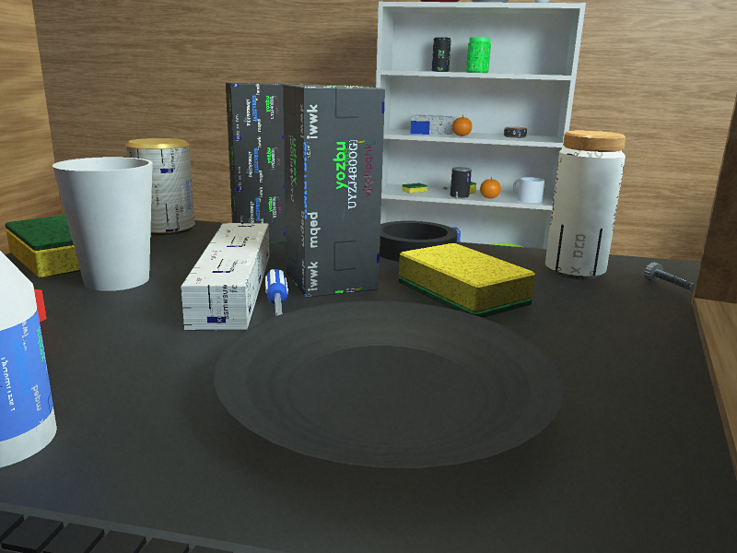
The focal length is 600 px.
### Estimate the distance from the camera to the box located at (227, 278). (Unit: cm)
48.2 centimetres

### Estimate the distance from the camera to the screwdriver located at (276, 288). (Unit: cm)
52.8 centimetres

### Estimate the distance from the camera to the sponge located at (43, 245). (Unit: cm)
57.6 centimetres

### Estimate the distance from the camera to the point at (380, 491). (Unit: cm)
30.2 centimetres

